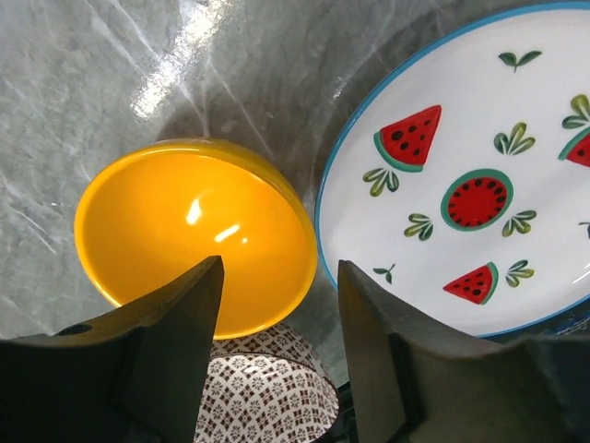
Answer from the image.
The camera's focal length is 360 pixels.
closer: the patterned bowl at 267,392 or the watermelon plate at 469,175 ... watermelon plate
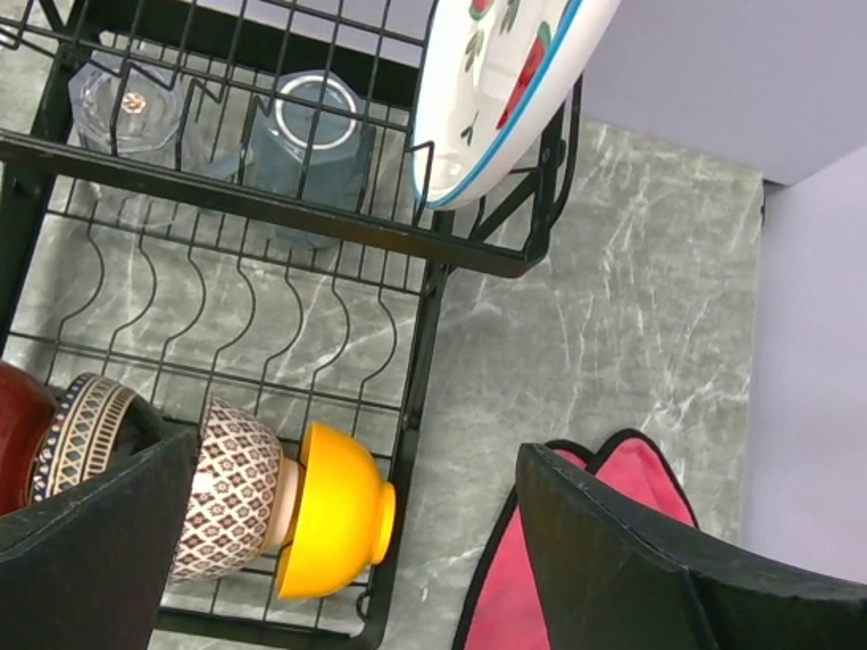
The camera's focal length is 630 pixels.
closer: the watermelon-print plate at 502,80 or the grey cup at 312,135 ... watermelon-print plate
